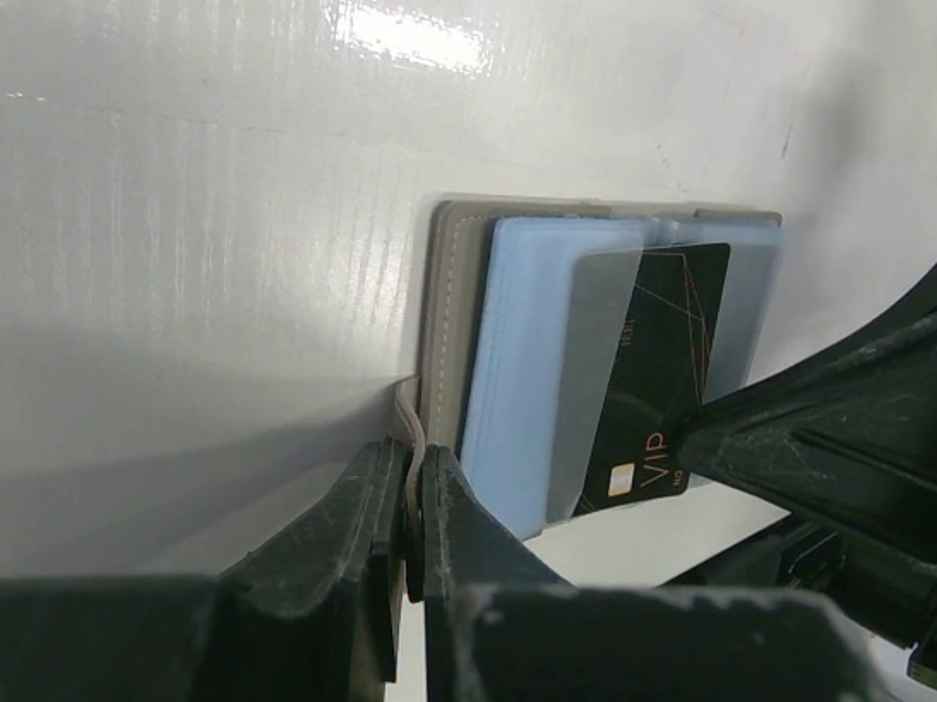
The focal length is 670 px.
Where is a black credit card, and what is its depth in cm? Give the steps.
Pixel: (660, 365)
Endpoints: (630, 503), (694, 245)
Apparent span = √((694 − 630)² + (503 − 245)²) = 266 px
Real span ≈ 8.5 cm
Distance from the camera = focal length × real span / apparent span = 670 × 8.5 / 266 = 21.4 cm
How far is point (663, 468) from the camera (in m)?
0.224
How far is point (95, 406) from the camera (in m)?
0.113
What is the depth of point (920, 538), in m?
0.193
